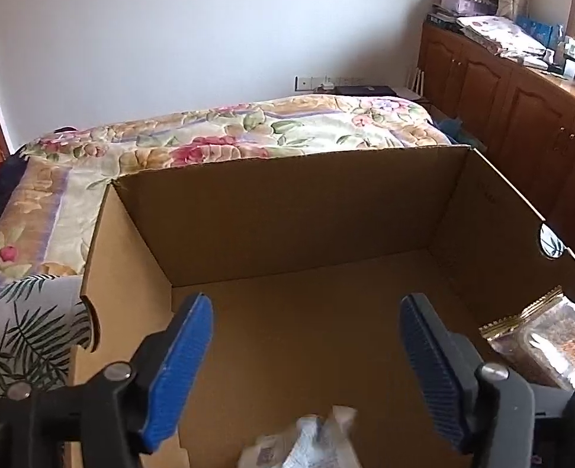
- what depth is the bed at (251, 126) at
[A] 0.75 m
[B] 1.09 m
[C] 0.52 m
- [B]
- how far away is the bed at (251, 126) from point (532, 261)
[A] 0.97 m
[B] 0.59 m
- [A]
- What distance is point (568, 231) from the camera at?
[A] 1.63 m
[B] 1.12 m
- [B]
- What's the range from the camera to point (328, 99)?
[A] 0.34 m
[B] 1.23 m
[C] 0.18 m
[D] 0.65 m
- [B]
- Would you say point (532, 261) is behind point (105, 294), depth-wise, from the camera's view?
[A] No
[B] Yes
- [B]
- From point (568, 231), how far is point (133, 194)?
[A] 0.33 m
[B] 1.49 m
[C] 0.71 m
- [B]
